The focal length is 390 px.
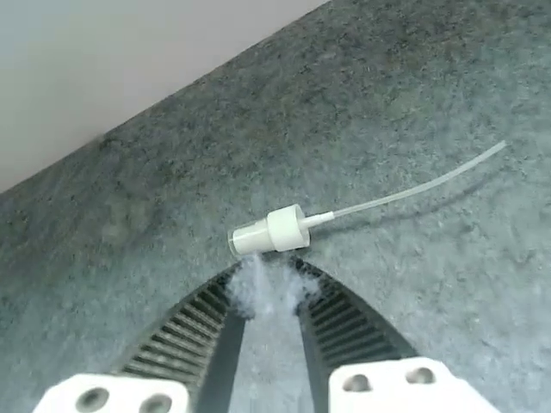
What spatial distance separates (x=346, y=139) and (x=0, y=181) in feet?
0.893

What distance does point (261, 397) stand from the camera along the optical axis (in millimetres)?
190

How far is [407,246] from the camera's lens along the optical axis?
0.650 ft

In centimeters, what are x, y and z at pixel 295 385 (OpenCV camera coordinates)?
(1.0, 8.7, 18.7)

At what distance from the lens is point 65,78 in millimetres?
266

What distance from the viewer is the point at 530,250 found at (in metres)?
0.181

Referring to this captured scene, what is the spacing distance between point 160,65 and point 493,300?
0.259 meters

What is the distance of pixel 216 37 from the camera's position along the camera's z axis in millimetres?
284

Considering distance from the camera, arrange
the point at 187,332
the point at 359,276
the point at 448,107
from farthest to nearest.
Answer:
the point at 448,107, the point at 359,276, the point at 187,332

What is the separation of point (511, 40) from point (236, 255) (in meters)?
0.204

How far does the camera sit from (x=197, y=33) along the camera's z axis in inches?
10.89

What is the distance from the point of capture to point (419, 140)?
0.720 ft

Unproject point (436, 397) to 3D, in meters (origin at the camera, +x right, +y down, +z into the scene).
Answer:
(0.028, 0.034, 0.069)

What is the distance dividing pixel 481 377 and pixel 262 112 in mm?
191

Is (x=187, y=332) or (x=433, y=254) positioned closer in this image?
(x=187, y=332)

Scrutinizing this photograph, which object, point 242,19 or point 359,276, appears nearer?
point 359,276

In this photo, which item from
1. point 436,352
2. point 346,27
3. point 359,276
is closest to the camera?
point 436,352

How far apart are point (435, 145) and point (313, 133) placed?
70 millimetres

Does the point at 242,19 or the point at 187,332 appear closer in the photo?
the point at 187,332

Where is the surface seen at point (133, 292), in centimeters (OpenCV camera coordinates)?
(-8.5, 5.2, 23.4)

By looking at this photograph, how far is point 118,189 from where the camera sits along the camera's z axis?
26.9 cm

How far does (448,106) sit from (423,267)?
9.6 cm

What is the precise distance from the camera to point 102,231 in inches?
10.20
